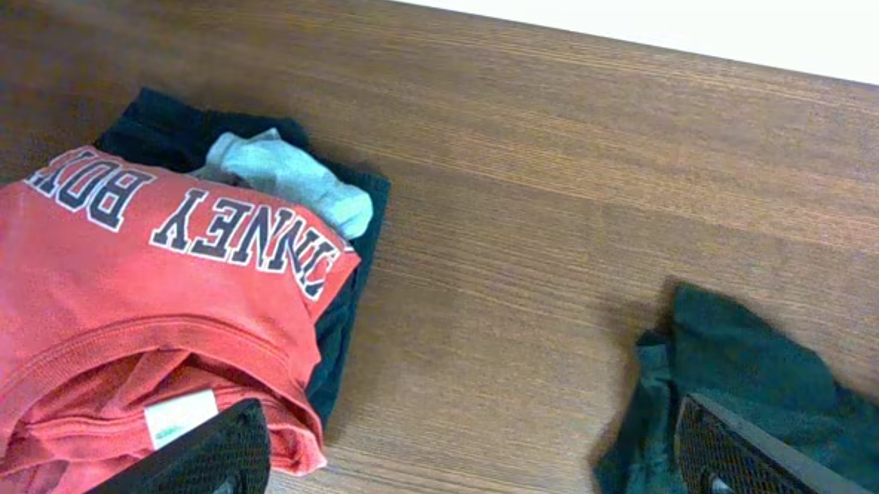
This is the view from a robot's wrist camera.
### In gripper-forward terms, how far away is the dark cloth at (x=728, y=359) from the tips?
About 22.4 centimeters.

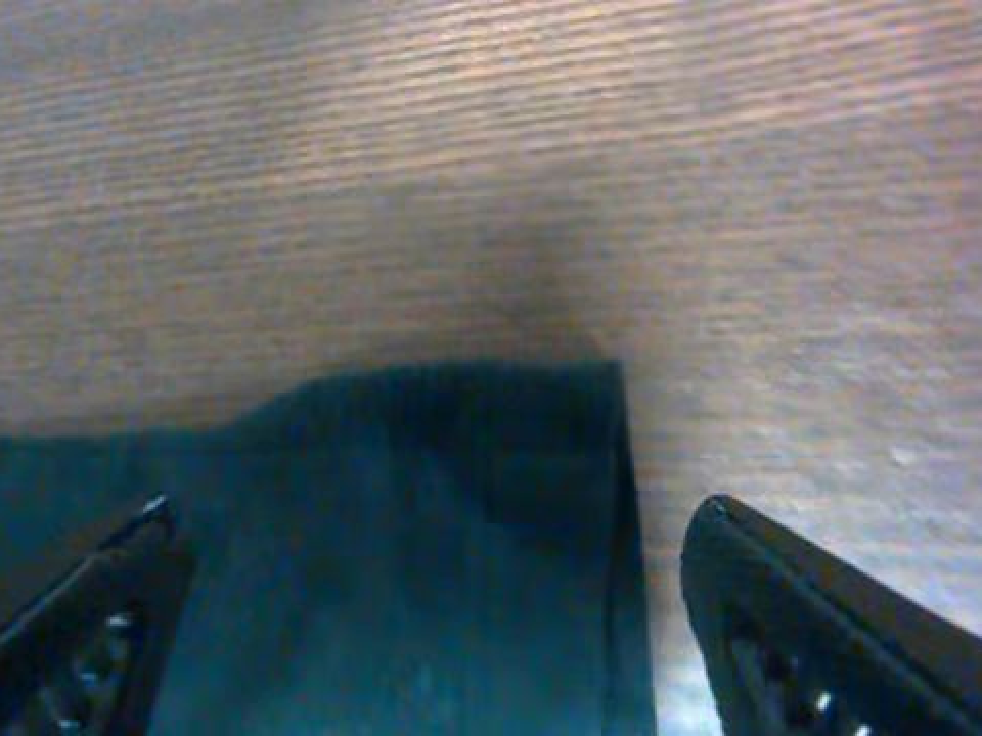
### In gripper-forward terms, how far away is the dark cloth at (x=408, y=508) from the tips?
About 3.0 centimeters.

